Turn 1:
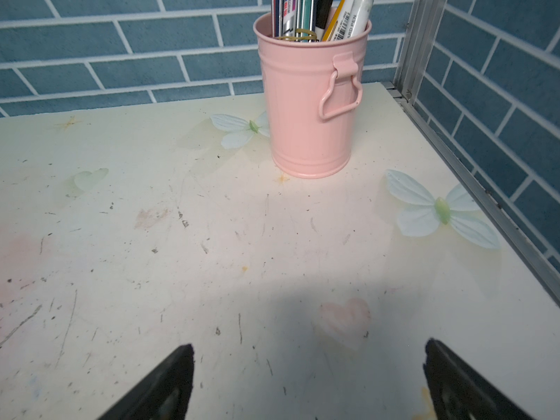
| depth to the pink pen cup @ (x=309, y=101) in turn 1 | 19.2 cm |
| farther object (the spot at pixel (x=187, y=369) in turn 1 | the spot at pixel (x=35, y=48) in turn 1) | The spot at pixel (x=35, y=48) in turn 1 |
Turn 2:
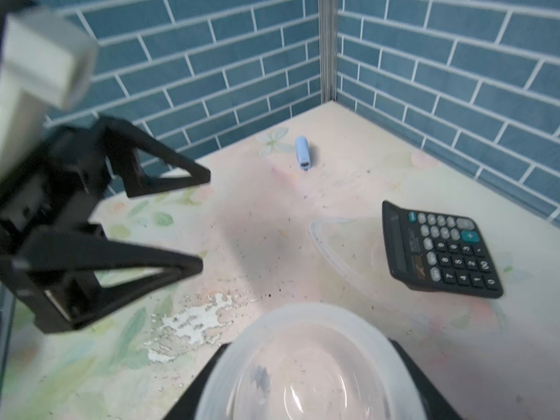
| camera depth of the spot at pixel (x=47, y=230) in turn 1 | 23.8 cm |
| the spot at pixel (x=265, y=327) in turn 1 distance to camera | 16.5 cm |
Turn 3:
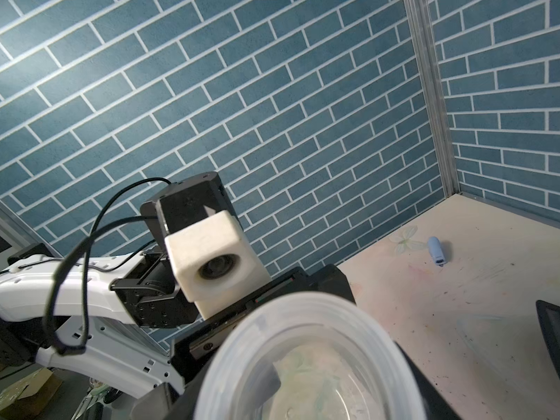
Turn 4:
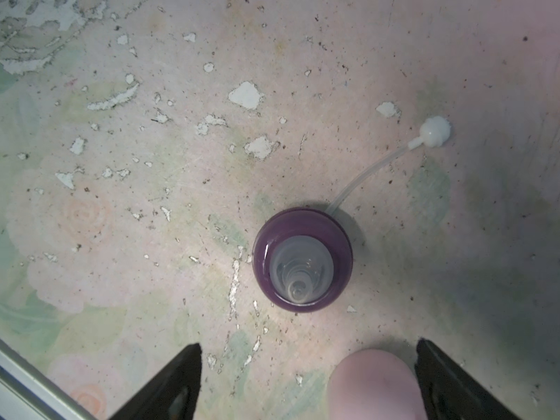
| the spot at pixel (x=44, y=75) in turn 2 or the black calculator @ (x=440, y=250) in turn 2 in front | The spot at pixel (x=44, y=75) in turn 2 |
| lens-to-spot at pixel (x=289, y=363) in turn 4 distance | 17.1 cm |
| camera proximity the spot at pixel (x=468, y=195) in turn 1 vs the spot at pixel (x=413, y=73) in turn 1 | The spot at pixel (x=468, y=195) in turn 1 |
